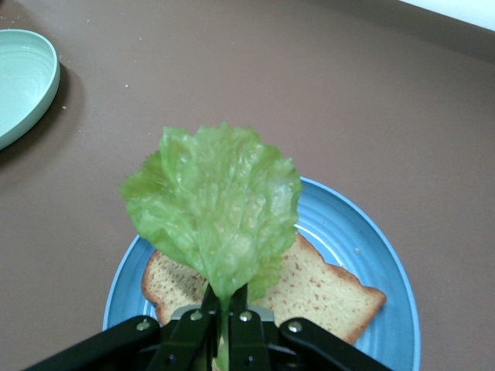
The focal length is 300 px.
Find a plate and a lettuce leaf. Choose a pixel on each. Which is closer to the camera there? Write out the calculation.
Plate: pixel (348, 239), depth ≈ 21.4 cm
Lettuce leaf: pixel (212, 199), depth ≈ 13.9 cm
Depths: 13.9 < 21.4
Closer to the camera: lettuce leaf
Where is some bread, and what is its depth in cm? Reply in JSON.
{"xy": [315, 290], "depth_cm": 19.1}
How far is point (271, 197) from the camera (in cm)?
14.4
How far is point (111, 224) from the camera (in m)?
0.260
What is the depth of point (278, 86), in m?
0.317
